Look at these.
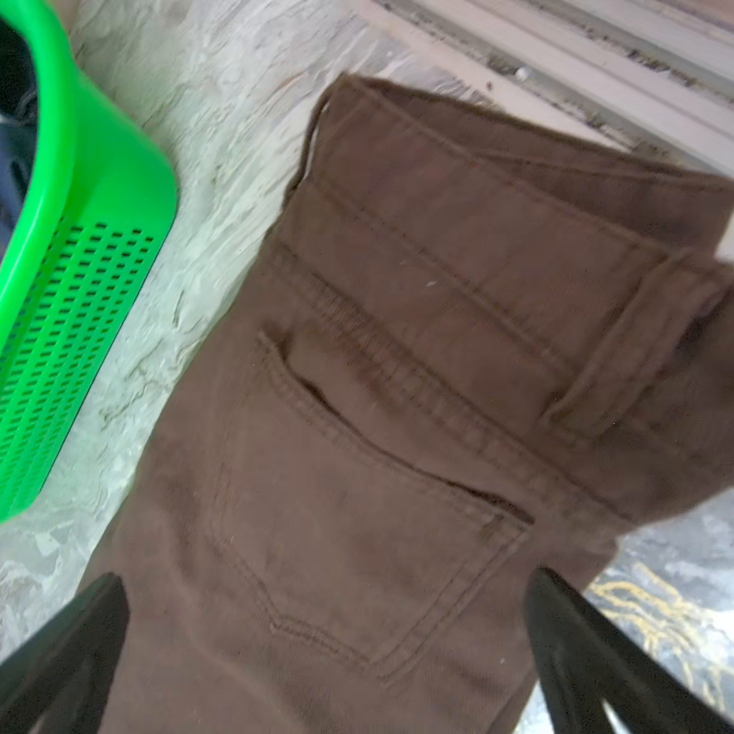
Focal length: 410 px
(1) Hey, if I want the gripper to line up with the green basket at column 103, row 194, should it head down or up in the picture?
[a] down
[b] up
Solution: b
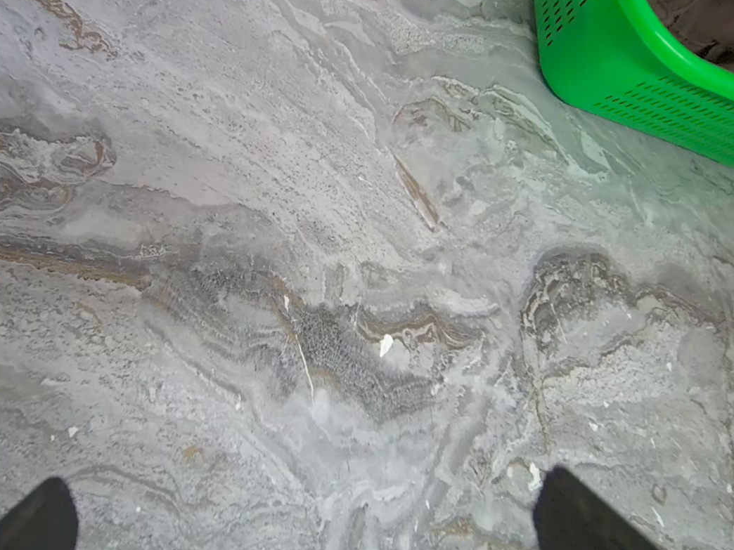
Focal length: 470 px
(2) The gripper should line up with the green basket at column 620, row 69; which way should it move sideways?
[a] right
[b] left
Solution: a
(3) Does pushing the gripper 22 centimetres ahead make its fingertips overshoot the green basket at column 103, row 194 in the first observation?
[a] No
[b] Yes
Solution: b
